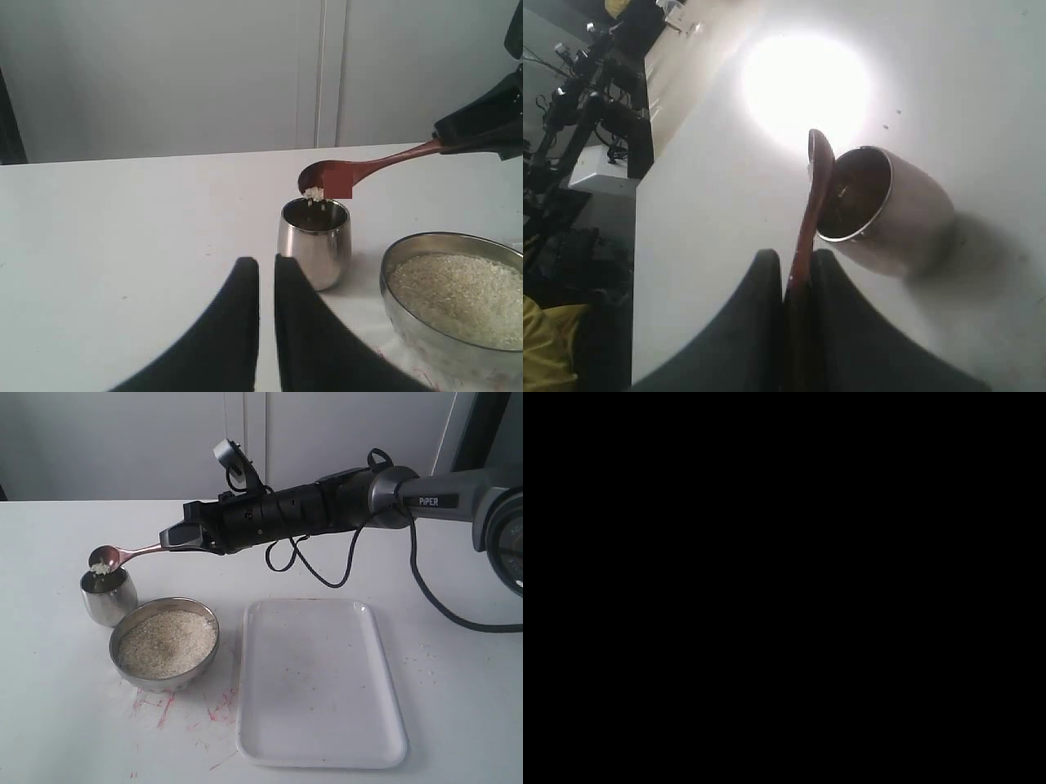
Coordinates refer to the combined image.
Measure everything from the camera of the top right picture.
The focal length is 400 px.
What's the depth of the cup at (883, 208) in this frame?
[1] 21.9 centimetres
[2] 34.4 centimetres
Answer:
1
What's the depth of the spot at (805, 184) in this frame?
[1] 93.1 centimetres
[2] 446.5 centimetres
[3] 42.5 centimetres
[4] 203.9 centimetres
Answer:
3
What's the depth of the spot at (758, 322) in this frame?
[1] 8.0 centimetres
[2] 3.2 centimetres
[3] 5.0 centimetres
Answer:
1
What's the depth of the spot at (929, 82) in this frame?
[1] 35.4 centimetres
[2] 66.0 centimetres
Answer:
1
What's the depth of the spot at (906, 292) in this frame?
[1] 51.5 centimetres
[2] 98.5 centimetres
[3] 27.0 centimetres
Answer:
3
